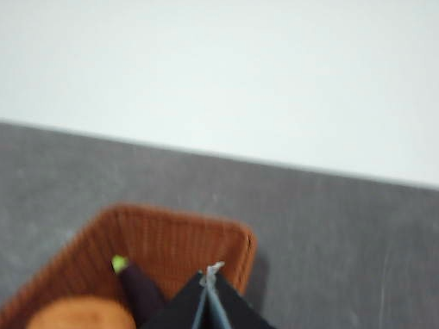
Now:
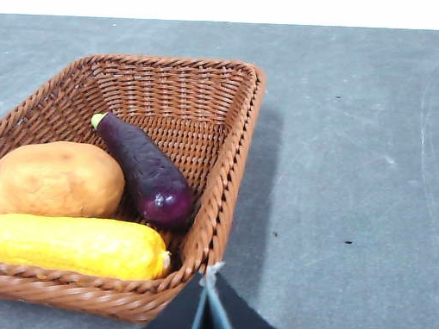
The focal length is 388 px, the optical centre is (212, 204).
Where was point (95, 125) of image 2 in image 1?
[115, 268]
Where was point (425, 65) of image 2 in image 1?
[392, 220]
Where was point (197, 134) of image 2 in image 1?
hidden
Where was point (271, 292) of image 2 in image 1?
out of view
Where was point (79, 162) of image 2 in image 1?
[105, 321]
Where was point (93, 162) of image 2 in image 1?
[114, 321]
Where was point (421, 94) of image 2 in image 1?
[385, 250]
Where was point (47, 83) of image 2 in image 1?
[82, 234]
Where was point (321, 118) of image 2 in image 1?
[300, 267]
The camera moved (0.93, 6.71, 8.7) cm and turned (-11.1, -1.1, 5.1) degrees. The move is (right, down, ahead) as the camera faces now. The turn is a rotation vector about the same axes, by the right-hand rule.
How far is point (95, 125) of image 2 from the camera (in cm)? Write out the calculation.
Match in image 1: (115, 268)
Lens distortion: small
With the camera's turn undone = (115, 268) rotated by (11.1, 1.1, -5.1) degrees = (127, 200)
Parallax in y = 200 − 125 = 75 px
Pixels from centre = 200 − 204 = -4 px
Depth = (focal length × move down − pixels from centre × move ahead) / parallax = (388 × 6.71 − (-4) × 8.7) / 75 = (2603.48 − (-34.8)) / 75 = 2638.28 / 75 = 35.2 cm
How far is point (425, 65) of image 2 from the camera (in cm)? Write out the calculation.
Match in image 1: (392, 220)
Lens distortion: small
With the camera's turn undone = (392, 220) rotated by (11.1, 1.1, -5.1) degrees = (401, 127)
Parallax in y = 127 − 65 = 62 px
Pixels from centre = 127 − 204 = -77 px
Depth = (focal length × move down − pixels from centre × move ahead) / parallax = (388 × 6.71 − (-77) × 8.7) / 62 = (2603.48 − (-669.9)) / 62 = 3273.38 / 62 = 52.8 cm
